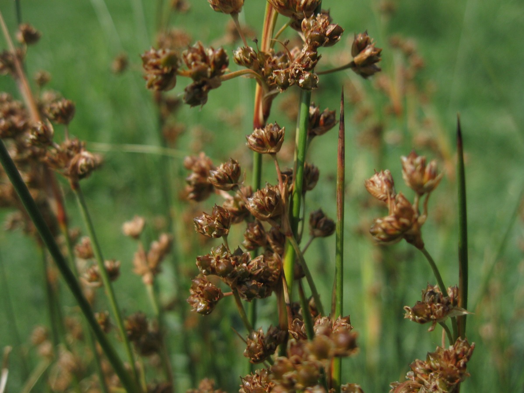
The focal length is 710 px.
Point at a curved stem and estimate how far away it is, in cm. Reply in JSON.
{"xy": [104, 277], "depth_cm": 13.0}
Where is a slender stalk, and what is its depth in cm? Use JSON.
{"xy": [461, 231], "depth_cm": 10.4}
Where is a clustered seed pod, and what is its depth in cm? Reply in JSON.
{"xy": [400, 205], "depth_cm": 9.8}
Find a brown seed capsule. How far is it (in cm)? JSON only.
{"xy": [394, 222], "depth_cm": 9.8}
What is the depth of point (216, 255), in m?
0.11
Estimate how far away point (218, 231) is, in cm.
11.2
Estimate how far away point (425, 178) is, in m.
0.10
